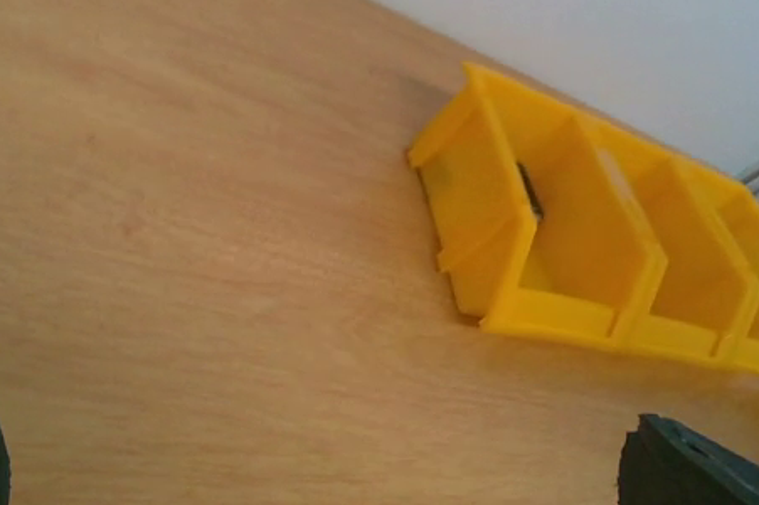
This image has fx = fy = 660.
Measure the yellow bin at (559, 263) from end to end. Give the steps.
Actual size ≈ 18.6 cm
Endpoints: (466, 83), (592, 346)
Apparent size = √((592 - 466)² + (346 - 83)²) = 292 px
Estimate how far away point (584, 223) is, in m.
0.46
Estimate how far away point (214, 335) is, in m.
0.31
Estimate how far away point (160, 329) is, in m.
0.29
